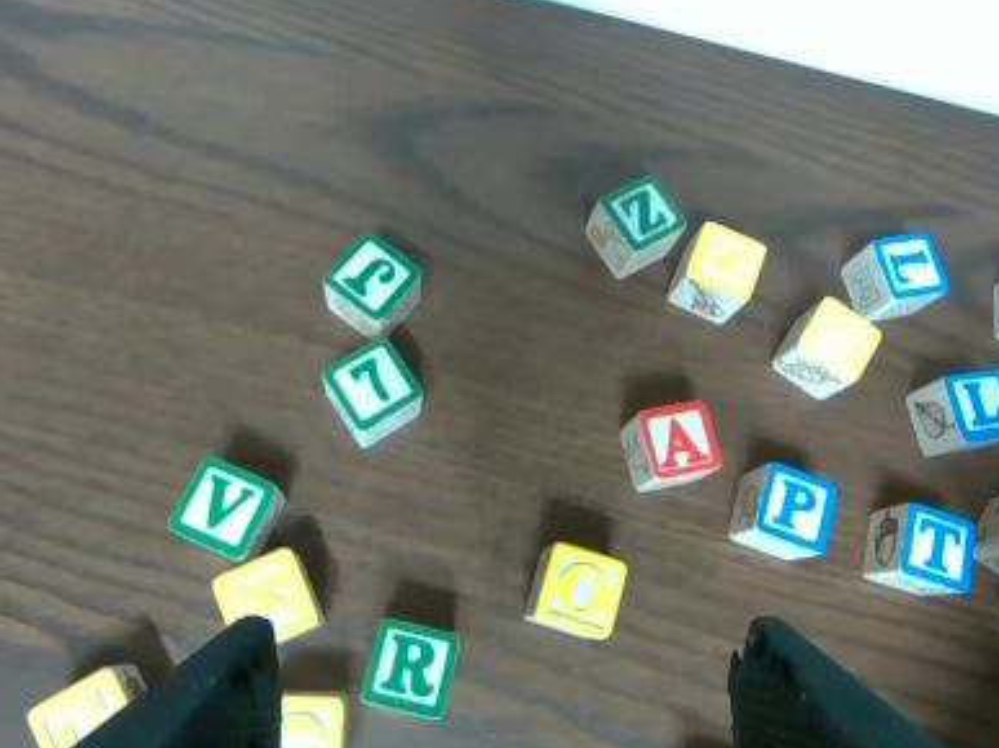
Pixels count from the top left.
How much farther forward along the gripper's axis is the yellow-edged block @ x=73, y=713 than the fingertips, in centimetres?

13.1

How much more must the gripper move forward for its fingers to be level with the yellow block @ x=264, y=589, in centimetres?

16.6

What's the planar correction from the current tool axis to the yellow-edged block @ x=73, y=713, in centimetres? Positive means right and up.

(-14.5, -15.7)

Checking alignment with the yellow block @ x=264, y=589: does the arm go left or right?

left

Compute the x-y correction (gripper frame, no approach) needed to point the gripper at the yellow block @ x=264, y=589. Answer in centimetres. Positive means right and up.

(-8.5, -13.2)

